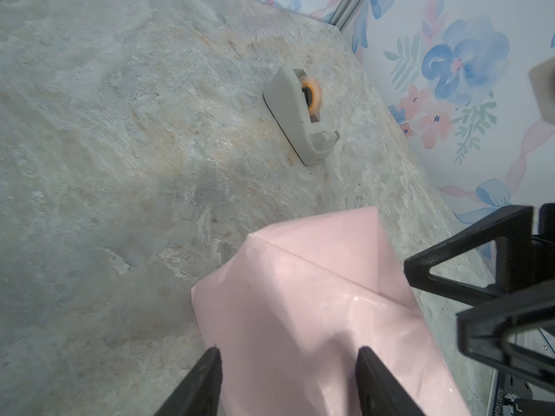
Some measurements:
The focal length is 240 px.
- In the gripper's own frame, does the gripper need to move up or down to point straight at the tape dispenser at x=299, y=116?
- Move up.
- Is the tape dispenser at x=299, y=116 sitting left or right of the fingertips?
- right
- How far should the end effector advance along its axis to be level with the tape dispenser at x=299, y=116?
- Around 271 mm to go.
